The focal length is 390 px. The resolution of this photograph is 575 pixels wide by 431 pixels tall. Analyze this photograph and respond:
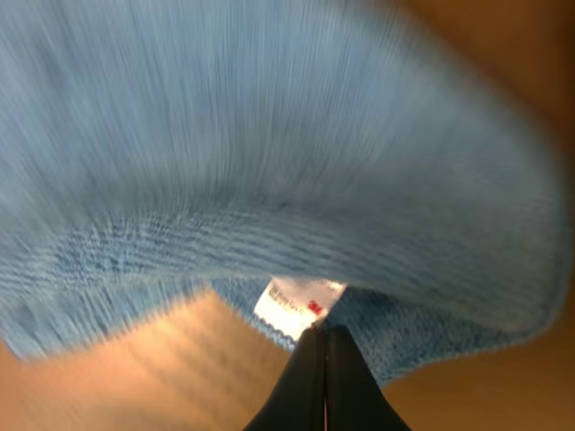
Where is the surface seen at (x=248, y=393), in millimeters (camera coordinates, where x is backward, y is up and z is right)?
(-147, -66, -14)

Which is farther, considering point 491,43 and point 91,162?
point 91,162

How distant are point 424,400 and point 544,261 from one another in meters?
0.064

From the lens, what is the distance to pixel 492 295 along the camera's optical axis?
0.127 m

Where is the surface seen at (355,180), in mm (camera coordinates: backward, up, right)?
(-129, 12, 23)

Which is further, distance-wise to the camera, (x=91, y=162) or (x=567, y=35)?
(x=91, y=162)

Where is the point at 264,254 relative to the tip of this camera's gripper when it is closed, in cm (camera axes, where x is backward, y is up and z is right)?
(-4.2, 2.1, -1.6)

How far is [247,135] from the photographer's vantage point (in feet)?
0.433

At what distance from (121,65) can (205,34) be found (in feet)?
0.101

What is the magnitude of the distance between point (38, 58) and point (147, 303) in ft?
0.303

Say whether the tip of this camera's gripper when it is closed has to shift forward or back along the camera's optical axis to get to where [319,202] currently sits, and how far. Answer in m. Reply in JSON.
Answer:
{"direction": "forward", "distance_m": 0.038}

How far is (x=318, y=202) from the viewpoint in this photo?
133 mm

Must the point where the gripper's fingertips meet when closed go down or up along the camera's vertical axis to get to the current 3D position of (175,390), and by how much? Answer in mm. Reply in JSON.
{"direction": "down", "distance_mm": 32}

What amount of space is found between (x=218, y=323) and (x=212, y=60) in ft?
0.300

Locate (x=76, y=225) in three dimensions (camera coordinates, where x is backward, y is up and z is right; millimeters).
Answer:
(-148, -4, -77)

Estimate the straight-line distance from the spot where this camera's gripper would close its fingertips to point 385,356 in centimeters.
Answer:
5.1

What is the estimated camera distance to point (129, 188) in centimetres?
14.2

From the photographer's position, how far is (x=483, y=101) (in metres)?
0.117

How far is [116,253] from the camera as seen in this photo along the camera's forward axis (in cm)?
14.6

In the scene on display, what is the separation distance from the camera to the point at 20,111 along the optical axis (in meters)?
0.142

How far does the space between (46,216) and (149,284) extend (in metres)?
0.045

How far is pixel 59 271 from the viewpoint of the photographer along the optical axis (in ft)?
0.496

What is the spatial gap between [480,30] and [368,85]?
3.8cm

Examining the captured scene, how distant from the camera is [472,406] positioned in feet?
0.440
